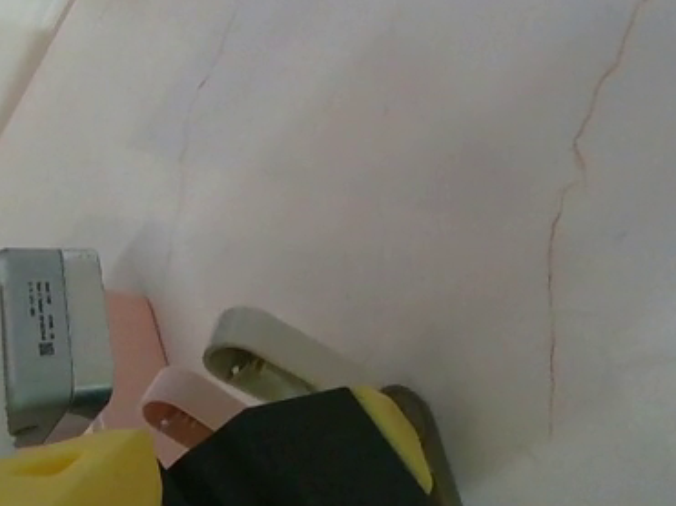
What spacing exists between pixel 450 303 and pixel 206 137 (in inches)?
8.01

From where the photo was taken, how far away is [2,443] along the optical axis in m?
0.17

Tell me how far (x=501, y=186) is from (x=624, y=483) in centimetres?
9.7

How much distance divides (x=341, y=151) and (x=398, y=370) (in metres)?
0.10

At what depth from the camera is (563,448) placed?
202 millimetres

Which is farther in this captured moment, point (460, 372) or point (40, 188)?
point (40, 188)

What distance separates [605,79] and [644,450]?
0.350ft

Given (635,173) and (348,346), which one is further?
(348,346)

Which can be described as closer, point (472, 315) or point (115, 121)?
point (472, 315)

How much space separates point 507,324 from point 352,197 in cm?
9.5

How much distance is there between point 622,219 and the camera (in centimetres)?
19.5

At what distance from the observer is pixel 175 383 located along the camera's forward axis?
260 millimetres

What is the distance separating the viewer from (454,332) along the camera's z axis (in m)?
0.24

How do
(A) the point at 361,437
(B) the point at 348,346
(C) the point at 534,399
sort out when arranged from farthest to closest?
(B) the point at 348,346 > (C) the point at 534,399 > (A) the point at 361,437

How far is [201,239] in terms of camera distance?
0.39 metres

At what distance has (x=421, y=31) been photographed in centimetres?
27.1

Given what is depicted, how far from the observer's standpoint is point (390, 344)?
10.37 inches

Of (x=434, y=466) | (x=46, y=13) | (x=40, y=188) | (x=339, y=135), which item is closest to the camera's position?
(x=434, y=466)

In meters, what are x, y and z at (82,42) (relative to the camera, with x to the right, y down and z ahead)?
(-0.200, -0.167, 0.582)

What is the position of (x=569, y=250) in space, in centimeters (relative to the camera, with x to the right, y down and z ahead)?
(6.9, -0.1, 20.8)

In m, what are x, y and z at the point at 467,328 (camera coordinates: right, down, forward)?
(0.043, 0.025, 0.236)

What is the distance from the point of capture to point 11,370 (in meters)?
0.18

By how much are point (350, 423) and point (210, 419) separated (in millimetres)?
84
